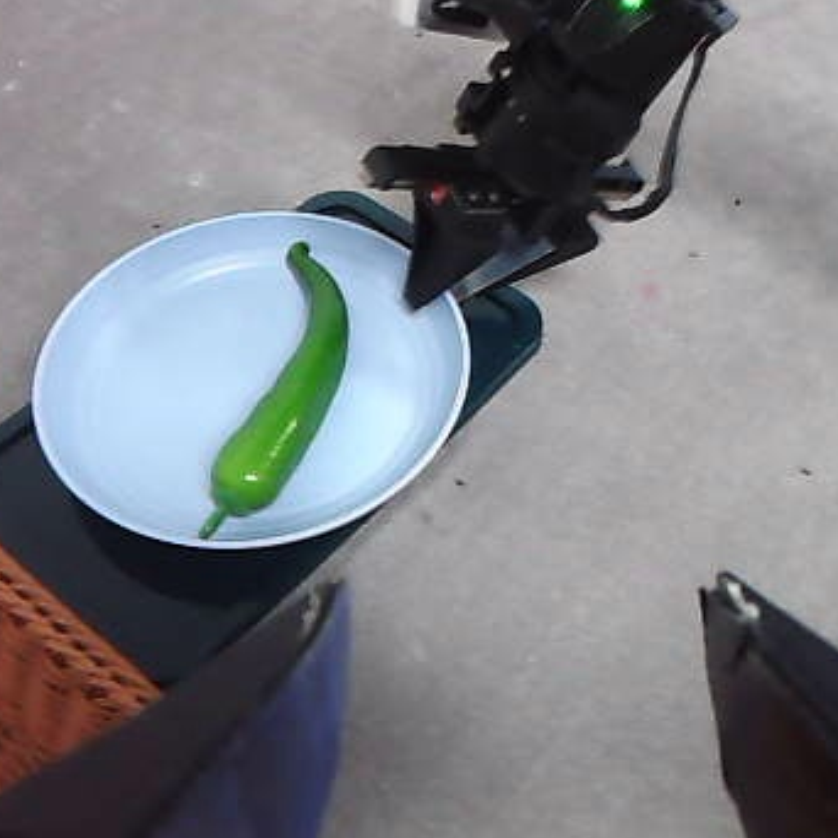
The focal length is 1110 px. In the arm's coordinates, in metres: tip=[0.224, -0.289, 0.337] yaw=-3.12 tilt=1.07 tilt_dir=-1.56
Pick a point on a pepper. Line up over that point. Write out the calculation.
Pepper: pixel (285, 400)
Going straight down, the gripper lands: below the image
Error right in the image ≈ -0.110 m
Error up in the image ≈ 0.271 m
Image right, in the arm's axes = (cos(yaw), sin(yaw)) = (cos(-3.12), sin(-3.12)) = (-1.000, -0.022)
Image up, in the arm's axes = (-sin(yaw), cos(yaw)) = (0.022, -1.000)
Move = error right × image right + error up × image up = -0.110 × (-1.000, -0.022) + 0.271 × (0.022, -1.000) = (0.116, -0.269) m
Target = tip + move = (0.224, -0.289) + (0.116, -0.269) = (0.340, -0.558) m
Distance to move = √(0.116² + (-0.269)²) = 0.293 m
Already lined up (within 0.02 m)? 0.293 ≥ 0.02, so no
